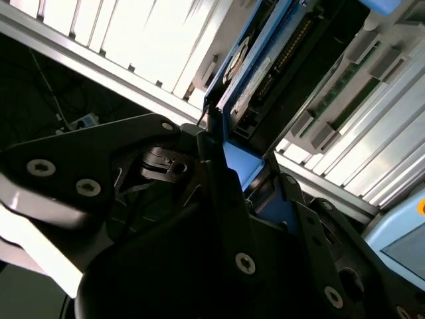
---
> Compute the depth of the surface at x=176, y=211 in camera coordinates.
3.3 inches
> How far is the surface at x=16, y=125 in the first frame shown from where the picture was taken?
50.4 inches
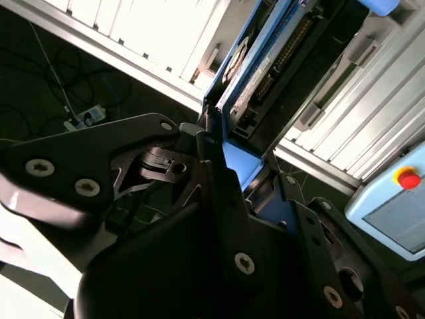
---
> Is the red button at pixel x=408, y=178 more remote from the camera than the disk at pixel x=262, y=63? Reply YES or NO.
YES
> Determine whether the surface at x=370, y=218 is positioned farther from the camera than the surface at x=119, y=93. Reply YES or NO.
NO
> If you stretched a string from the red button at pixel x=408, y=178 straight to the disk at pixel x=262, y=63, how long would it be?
16.4 inches
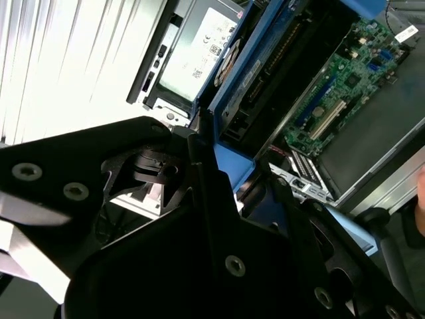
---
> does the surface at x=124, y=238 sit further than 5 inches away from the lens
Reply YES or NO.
NO
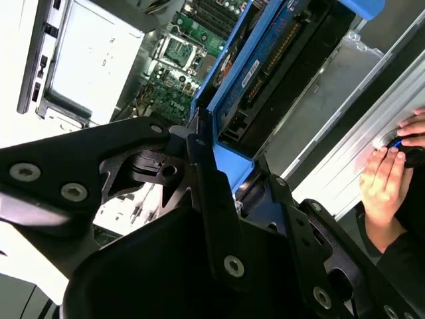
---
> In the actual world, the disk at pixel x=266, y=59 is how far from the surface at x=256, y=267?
3.6 inches
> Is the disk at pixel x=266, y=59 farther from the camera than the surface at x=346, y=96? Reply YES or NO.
NO
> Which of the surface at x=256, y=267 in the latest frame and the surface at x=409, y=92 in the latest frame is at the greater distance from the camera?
the surface at x=409, y=92 in the latest frame
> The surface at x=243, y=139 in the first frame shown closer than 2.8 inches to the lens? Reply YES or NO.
NO
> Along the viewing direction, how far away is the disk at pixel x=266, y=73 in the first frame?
4.8 inches
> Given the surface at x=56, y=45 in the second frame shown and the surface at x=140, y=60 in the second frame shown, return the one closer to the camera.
the surface at x=140, y=60 in the second frame shown
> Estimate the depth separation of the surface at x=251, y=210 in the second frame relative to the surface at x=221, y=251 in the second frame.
2.4 inches
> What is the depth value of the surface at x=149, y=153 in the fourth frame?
4.1 inches
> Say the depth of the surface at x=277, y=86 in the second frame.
4.9 inches
